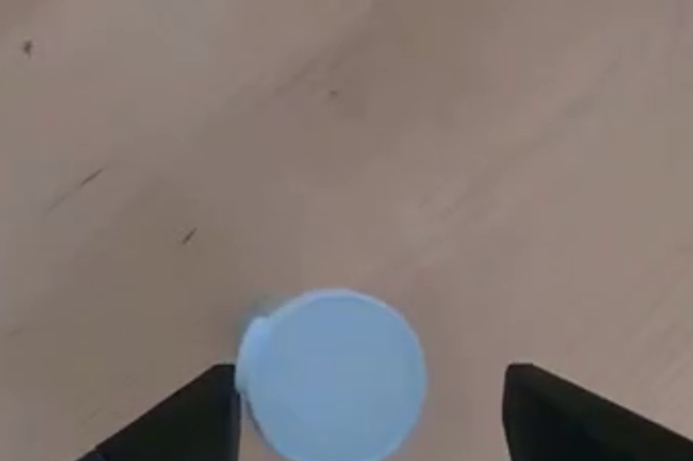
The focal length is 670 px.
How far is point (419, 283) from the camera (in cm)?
16.2
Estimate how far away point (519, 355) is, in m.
0.166
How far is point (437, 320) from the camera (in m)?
0.162
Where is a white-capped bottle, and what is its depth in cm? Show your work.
Pixel: (335, 380)
Edges: (254, 421), (417, 339)
Apparent span = sqrt((417 - 254)^2 + (421 - 339)^2) = 182 px
Actual span: about 2.6 cm
Depth = focal length * actual span / apparent span = 670 * 2.6 / 182 = 9.6 cm
